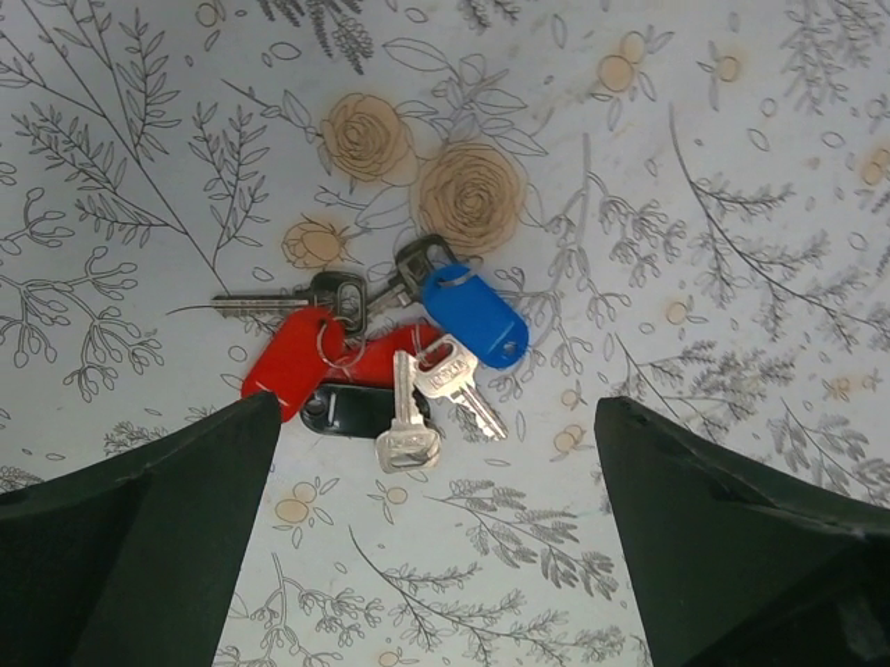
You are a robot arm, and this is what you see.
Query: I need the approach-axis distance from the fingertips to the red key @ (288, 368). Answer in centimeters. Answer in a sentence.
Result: The remaining forward travel before the fingers are even with the red key @ (288, 368) is 3.2 cm.
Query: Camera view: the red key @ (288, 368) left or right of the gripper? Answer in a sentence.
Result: In the photo, the red key @ (288, 368) is found to the left of the gripper.
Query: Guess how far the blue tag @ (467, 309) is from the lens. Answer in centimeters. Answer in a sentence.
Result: Along the camera's viewing axis, the blue tag @ (467, 309) is 19.3 cm out.
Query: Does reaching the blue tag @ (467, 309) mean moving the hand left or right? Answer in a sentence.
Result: Measured against the claw, the blue tag @ (467, 309) lies right.
